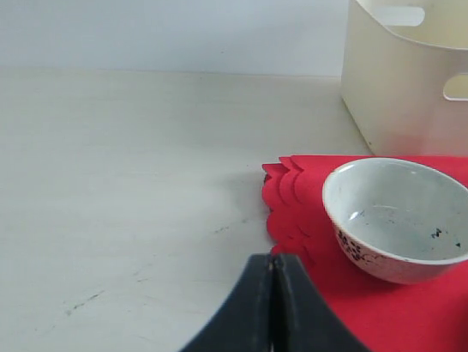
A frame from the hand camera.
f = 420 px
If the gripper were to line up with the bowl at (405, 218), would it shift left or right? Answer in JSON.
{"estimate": "right"}
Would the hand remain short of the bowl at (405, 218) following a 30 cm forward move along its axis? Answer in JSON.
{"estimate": false}
